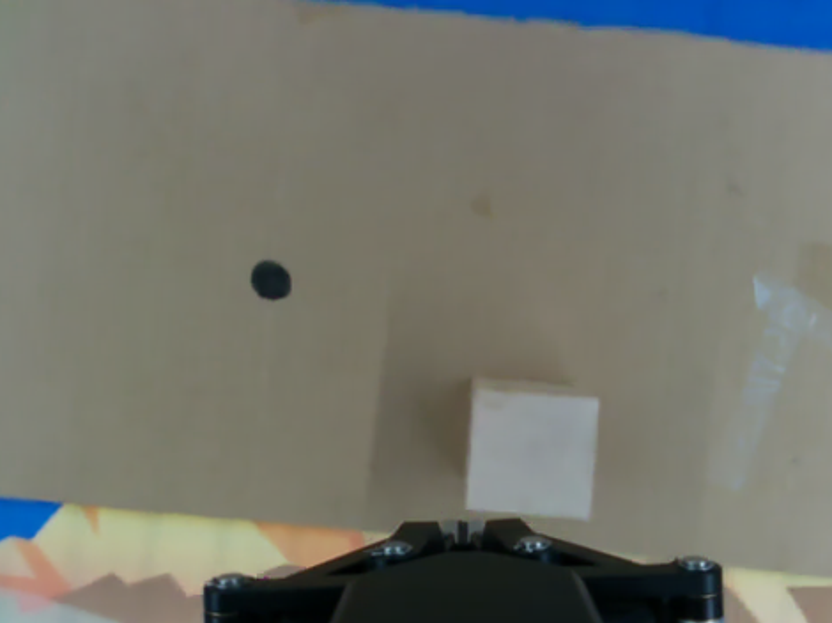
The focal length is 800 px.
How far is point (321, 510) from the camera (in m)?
0.446
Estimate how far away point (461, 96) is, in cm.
43.9
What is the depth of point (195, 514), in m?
0.445
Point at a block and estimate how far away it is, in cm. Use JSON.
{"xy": [530, 466], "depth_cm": 38.2}
